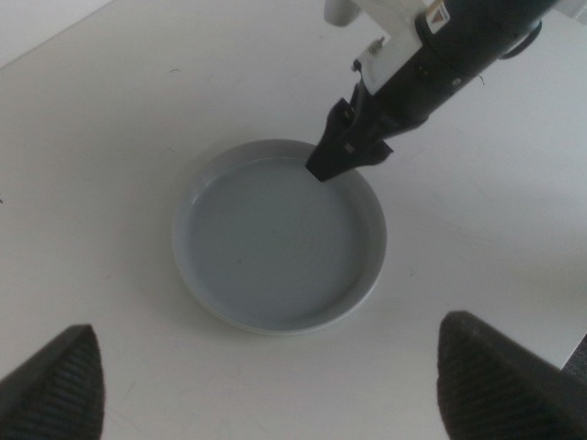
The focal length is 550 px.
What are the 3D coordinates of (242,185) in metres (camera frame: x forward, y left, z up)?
(0.527, 0.048, 0.033)

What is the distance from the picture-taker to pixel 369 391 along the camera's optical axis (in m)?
0.442

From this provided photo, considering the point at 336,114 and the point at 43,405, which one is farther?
the point at 336,114

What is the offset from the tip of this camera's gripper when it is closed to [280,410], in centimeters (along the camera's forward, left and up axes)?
(31.0, 0.6, -11.6)

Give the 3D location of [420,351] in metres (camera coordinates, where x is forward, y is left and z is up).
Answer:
(0.463, -0.103, -0.108)

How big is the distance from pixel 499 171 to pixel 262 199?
24.1cm

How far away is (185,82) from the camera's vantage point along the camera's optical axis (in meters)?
0.621

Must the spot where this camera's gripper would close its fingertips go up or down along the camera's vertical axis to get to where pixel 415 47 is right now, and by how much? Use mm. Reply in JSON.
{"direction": "up", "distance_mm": 143}

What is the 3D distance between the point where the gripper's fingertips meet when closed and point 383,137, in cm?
31.7

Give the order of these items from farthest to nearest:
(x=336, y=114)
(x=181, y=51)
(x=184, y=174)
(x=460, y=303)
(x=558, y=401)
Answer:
(x=181, y=51) → (x=184, y=174) → (x=460, y=303) → (x=336, y=114) → (x=558, y=401)

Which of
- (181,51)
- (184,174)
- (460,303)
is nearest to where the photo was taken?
(460,303)

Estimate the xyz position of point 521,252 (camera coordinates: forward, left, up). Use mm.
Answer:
(520, -206, -29)

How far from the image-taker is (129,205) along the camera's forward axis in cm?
52.3

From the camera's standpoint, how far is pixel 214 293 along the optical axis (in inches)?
18.29

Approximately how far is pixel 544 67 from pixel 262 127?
13.14 inches

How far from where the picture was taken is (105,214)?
51.7 cm

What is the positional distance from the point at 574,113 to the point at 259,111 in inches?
13.22

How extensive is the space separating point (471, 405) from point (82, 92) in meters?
0.590

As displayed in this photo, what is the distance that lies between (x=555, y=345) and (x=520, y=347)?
1.362 feet

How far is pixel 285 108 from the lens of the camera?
0.608 metres

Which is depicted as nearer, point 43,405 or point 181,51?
point 43,405

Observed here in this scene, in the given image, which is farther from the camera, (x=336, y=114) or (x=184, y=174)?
(x=184, y=174)

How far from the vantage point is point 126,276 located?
0.482 m

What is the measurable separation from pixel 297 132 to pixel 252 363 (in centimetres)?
25.5

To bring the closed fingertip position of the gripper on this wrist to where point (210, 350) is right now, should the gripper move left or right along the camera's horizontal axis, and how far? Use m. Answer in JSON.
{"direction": "left", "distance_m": 0.063}

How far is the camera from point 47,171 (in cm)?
53.8

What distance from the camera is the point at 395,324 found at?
0.475 metres
